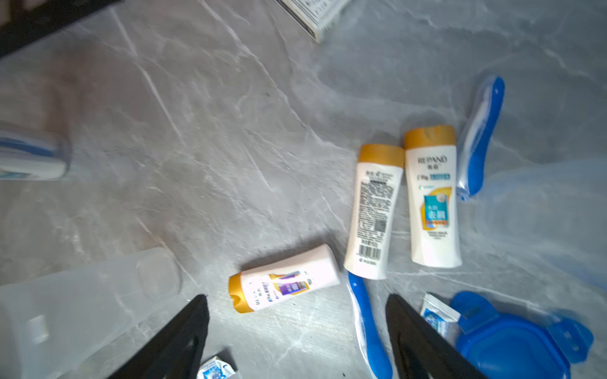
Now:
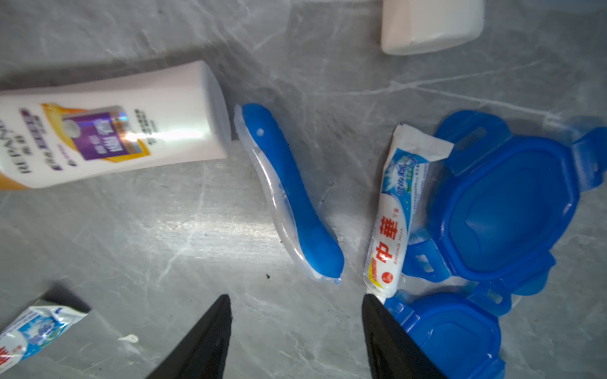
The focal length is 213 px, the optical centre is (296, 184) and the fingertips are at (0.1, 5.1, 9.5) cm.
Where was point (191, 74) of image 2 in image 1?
[323, 252]
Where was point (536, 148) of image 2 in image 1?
[519, 326]
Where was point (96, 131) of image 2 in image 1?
[289, 283]
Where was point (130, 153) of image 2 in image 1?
[301, 289]
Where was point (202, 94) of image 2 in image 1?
[330, 261]
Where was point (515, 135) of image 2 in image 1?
[504, 314]
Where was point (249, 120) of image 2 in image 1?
[347, 280]
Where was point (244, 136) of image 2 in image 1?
[347, 285]
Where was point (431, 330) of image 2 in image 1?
out of view
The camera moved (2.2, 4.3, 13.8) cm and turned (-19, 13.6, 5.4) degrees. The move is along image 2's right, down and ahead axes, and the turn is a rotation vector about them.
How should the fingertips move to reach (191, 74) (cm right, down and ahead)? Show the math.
Same point in image 1: (323, 252)
Lens distortion: small, but non-square pixels can throw off triangulation
Depth ~ 8.5 cm
Right of the camera ~ -4.2 cm
Down from the camera ~ -4.1 cm
From the fingertips = (right, down, depth) - fingertips = (-4.2, -4.1, 8.5) - (0.1, 5.1, 9.5) = (-4.3, -9.2, -1.0) cm
Between the fingers? no
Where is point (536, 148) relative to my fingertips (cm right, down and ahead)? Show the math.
Same point in image 1: (519, 326)
Lens distortion: small
With the camera's turn undone = (519, 326) rotated by (19, -13.6, -5.4) degrees = (421, 212)
Disparity in x = 421 - 536 = -115 px
Pixels from centre = 421 - 296 = 125 px
Depth = (focal length * move right - pixels from centre * move ahead) / disparity = (213 * 2.2 - 125 * 13.8) / (-115) = (468.6 - 1725) / (-115) = -1256.4 / (-115) = 10.9 cm
Right of the camera = (x - centre x) * depth / focal length = (536 - 296) * 10.9 / 213 = 12.3 cm
Down from the camera = (y - centre y) * depth / focal length = (148 - 184) * 10.9 / 213 = -1.8 cm
From the fingertips = (right, down, depth) - fingertips = (12.3, -1.8, 10.9) - (0.1, 5.1, 9.5) = (12.2, -6.9, 1.4) cm
Between the fingers? no
